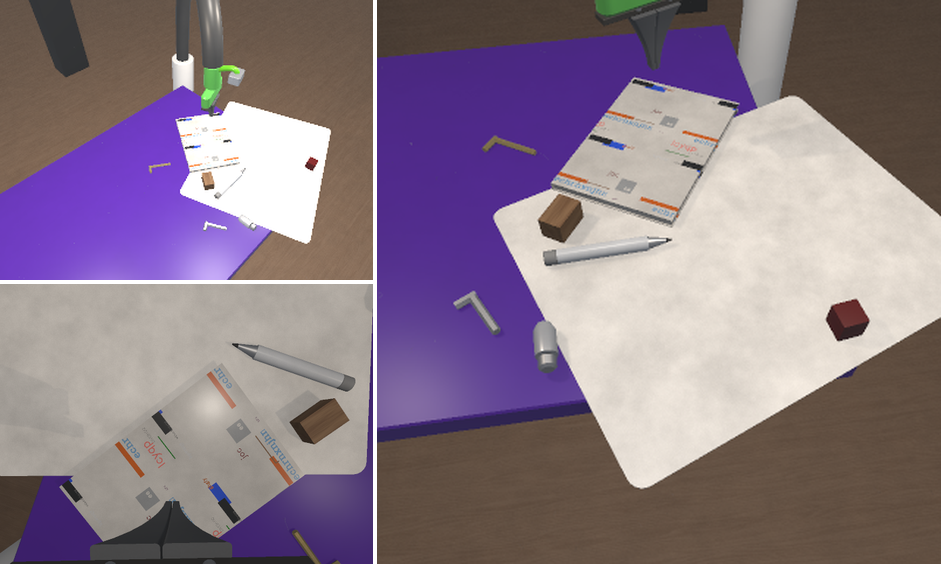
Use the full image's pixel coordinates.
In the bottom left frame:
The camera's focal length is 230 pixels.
Input: Compute the depth of the book at (x=188, y=464) in camera coordinates. A rough figure will do.
Output: 25 cm
Input: Give the depth of the hex key at (x=312, y=555) relative to the camera. A rough figure will do.
Output: 26 cm
Input: Give the depth of the marker at (x=298, y=367) relative to the camera. A rough figure will do.
Output: 24 cm
Input: depth from camera for the block at (x=318, y=420)
A rough figure will do.
Output: 23 cm
Input: what is distance of the surface at (x=5, y=314) to the camera
A rough figure will do.
Output: 26 cm
Input: The surface at (x=358, y=401) closer than 10 cm to the lens? Return a boolean.
Output: False
